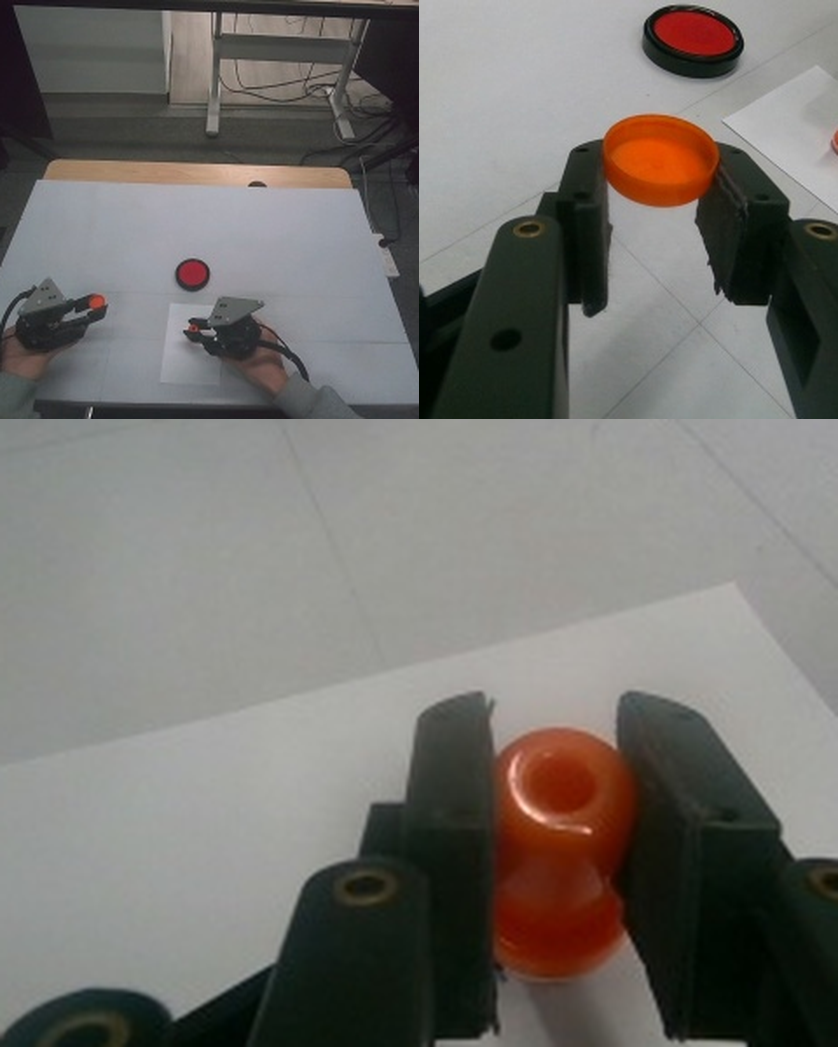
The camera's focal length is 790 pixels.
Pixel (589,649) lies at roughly 0.146 meters from the camera.
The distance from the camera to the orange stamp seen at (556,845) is 0.081 meters.
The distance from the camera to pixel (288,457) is 0.187 meters.
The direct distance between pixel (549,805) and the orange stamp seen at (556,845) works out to 0.004 meters.
